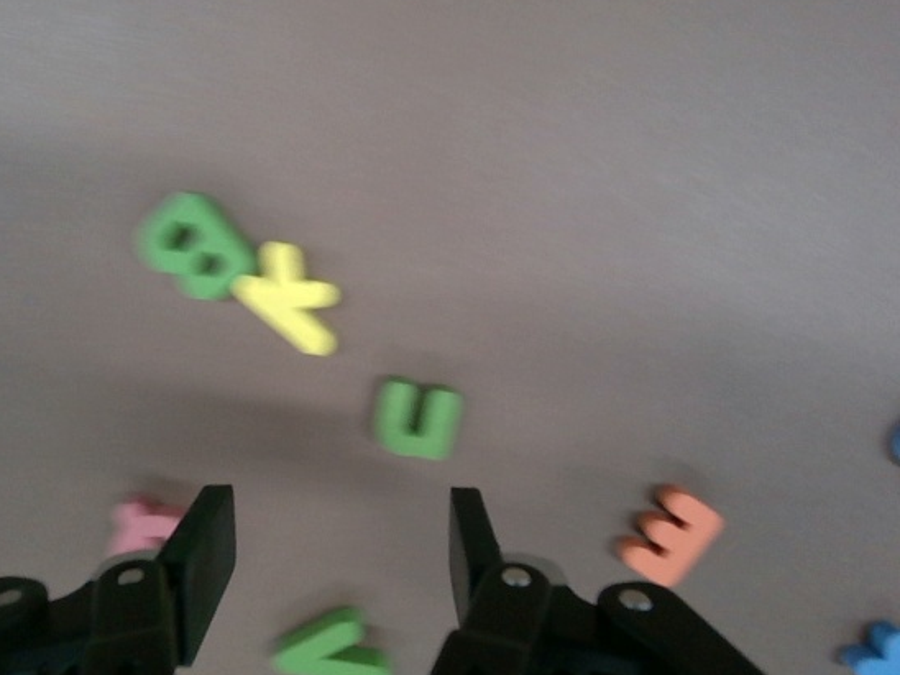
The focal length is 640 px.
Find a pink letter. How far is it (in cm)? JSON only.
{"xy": [145, 524], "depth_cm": 21.0}
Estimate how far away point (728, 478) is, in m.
0.219
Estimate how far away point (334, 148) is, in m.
0.197
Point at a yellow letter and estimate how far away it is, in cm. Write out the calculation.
Position in the image: (289, 298)
Edge pixels: (273, 328), (313, 280)
Span in the image = sqrt((313 - 273)^2 + (328 - 280)^2) = 62 px
Real span ≈ 1.9 cm
Depth = focal length * real span / span in the image = 640 * 1.9 / 62 = 19.6 cm
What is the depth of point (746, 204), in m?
0.203
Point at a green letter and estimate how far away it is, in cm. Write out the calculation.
Position in the image: (332, 651)
Edge pixels: (275, 646), (371, 646)
Span in the image = 371 - 275 = 96 px
Real span ≈ 3.4 cm
Depth = focal length * real span / span in the image = 640 * 3.4 / 96 = 22.7 cm
